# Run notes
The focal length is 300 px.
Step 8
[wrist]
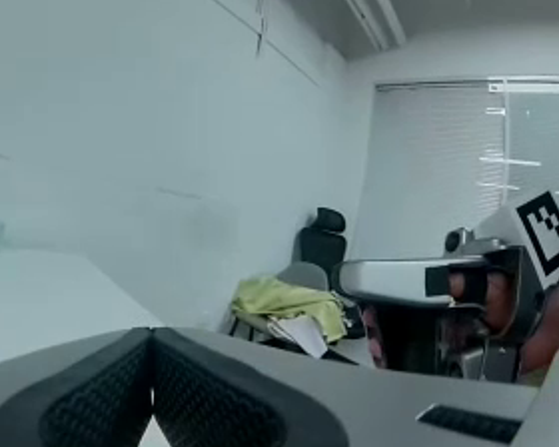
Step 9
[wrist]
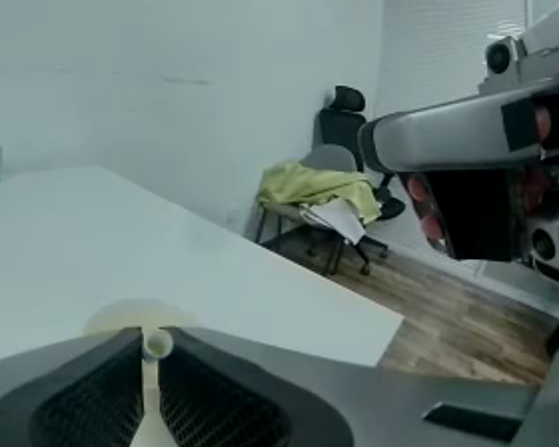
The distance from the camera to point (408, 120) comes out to 13 cm.
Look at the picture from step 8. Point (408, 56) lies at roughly 261 cm from the camera.
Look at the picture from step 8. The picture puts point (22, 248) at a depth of 78 cm.
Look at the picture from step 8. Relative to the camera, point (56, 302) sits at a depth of 54 cm.
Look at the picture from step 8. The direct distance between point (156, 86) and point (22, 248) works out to 88 cm.
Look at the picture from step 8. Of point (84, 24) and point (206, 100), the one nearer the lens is point (84, 24).
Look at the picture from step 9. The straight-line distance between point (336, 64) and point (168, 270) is 234 cm.
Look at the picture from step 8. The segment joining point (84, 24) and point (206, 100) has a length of 70 cm.
